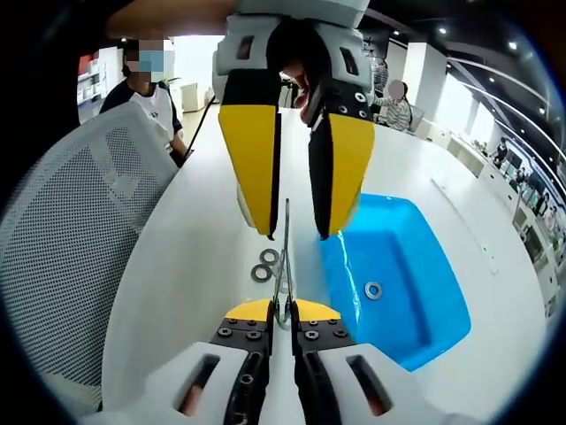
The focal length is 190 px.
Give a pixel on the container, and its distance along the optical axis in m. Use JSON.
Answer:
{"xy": [424, 310], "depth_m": 0.135}

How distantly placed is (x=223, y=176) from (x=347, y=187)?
0.25 meters

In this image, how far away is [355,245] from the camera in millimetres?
198

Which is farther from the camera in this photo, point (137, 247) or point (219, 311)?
point (137, 247)

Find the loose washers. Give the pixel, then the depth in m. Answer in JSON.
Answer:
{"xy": [265, 263], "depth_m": 0.175}

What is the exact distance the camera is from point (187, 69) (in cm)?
276.3

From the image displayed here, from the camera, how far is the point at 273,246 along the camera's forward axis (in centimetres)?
19.1

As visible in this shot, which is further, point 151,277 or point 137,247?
point 137,247

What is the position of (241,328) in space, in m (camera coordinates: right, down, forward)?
(-0.020, 0.051, 0.074)

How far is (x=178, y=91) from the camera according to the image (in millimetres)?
2426

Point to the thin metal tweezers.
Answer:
(285, 256)

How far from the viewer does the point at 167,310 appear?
0.13m

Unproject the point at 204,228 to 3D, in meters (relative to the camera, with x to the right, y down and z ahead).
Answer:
(-0.091, 0.014, 0.198)

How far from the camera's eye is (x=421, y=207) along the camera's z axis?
27.4 centimetres

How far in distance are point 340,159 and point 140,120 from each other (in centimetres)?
31.1

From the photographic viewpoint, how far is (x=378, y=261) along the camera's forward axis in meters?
0.18

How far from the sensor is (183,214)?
0.689ft

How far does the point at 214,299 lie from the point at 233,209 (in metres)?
0.12

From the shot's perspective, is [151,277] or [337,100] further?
[151,277]

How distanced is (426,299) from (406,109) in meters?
2.35

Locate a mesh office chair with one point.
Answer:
[80, 221]
